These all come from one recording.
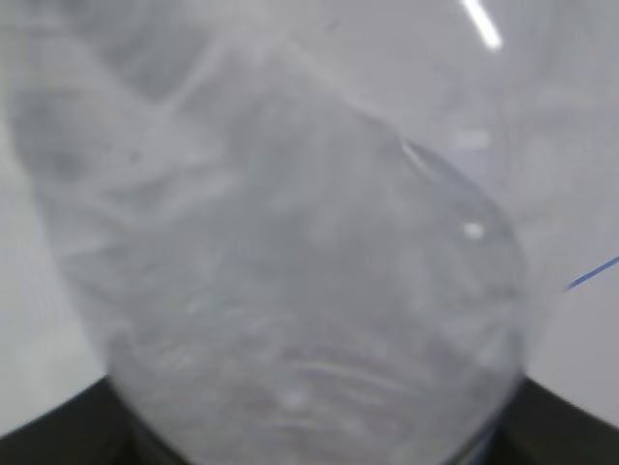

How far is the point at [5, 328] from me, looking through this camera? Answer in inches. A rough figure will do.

Roughly 15 inches

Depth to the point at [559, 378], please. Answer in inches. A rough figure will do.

Roughly 15 inches

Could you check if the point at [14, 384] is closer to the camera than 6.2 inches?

No

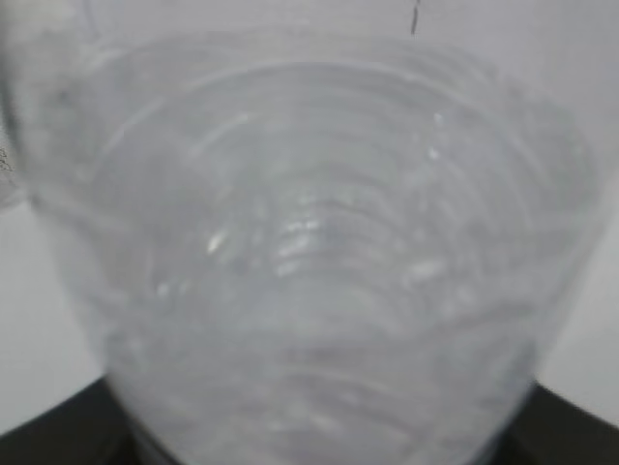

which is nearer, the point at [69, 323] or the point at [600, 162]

The point at [69, 323]

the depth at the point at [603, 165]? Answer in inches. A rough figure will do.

Roughly 15 inches

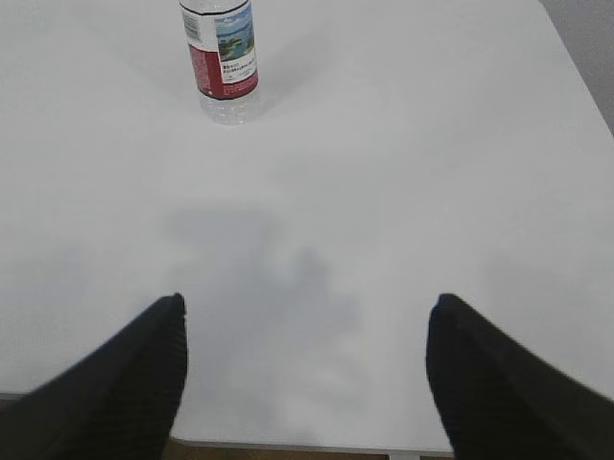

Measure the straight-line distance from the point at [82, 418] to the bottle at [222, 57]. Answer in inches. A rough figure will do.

Roughly 15 inches

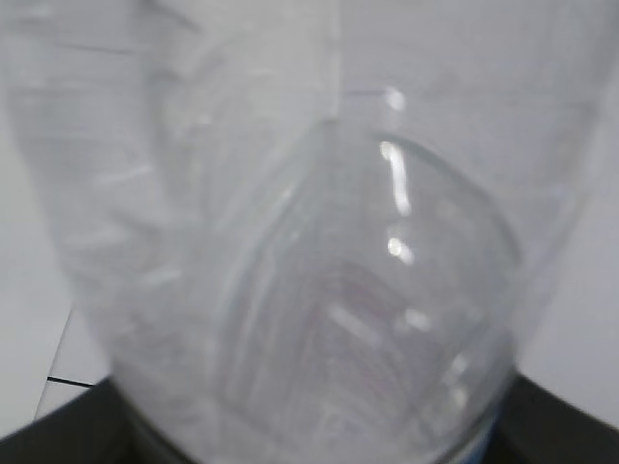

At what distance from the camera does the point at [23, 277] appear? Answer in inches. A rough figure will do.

Roughly 19 inches

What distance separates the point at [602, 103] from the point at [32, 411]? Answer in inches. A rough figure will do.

Roughly 25 inches

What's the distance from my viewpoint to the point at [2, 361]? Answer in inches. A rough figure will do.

Roughly 18 inches

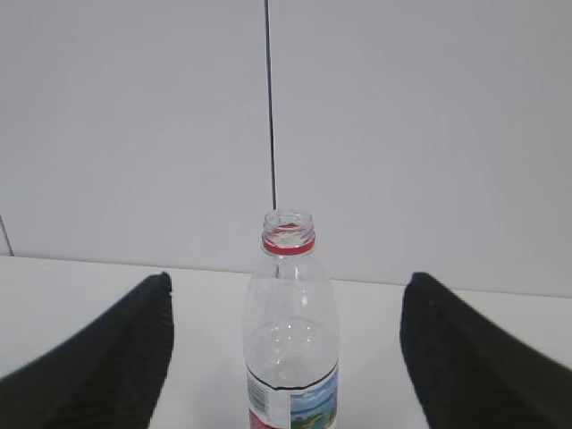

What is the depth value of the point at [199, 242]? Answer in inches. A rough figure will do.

Roughly 23 inches

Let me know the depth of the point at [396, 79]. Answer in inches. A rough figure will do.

Roughly 18 inches

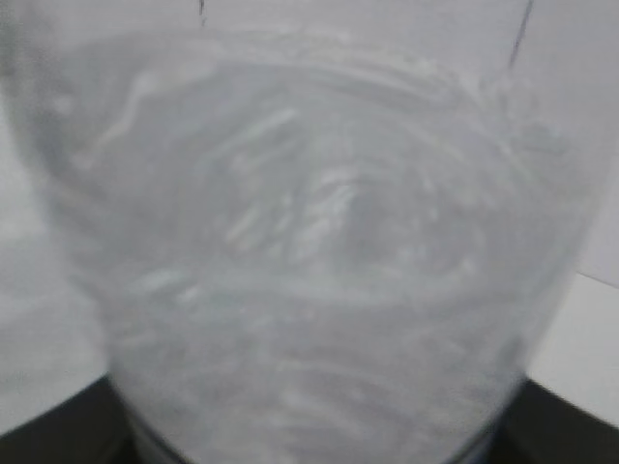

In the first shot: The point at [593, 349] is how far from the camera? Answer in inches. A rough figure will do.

Roughly 15 inches

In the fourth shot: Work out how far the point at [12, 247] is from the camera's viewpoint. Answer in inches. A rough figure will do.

Roughly 18 inches

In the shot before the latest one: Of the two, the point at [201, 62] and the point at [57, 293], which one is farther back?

The point at [57, 293]

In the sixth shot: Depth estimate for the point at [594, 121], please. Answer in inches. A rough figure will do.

Roughly 17 inches

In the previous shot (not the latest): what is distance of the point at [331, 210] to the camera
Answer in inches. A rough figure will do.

Roughly 21 inches

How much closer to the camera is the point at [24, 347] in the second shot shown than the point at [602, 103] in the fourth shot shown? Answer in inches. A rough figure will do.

7 inches

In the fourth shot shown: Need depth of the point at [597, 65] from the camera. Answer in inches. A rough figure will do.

Roughly 17 inches

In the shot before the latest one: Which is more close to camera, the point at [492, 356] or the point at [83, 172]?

The point at [492, 356]

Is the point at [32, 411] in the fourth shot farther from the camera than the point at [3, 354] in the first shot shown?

Yes

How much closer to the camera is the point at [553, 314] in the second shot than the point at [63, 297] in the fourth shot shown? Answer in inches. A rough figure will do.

11 inches

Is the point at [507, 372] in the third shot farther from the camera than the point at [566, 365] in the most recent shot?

No

